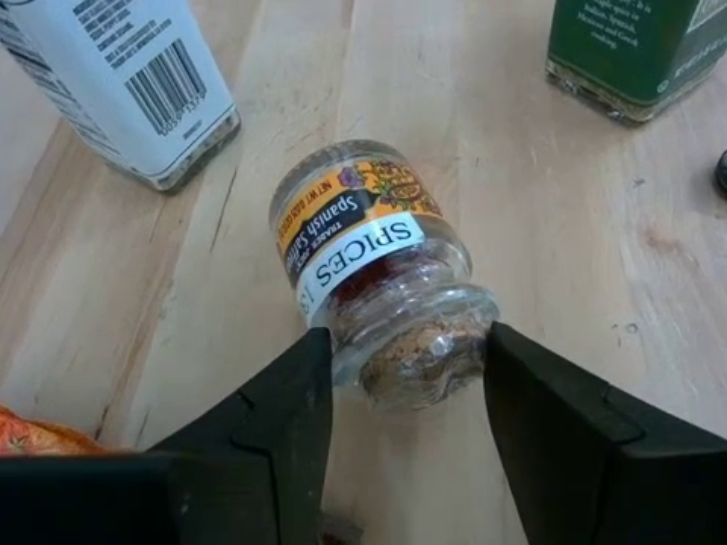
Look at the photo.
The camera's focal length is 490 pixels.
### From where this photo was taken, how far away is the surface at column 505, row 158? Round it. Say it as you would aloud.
sixteen centimetres

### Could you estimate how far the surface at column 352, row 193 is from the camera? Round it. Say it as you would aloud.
twelve centimetres

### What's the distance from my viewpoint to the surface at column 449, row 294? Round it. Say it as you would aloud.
eleven centimetres

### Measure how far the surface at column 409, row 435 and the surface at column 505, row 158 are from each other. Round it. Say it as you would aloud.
nine centimetres

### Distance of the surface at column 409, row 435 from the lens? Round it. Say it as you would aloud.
twelve centimetres

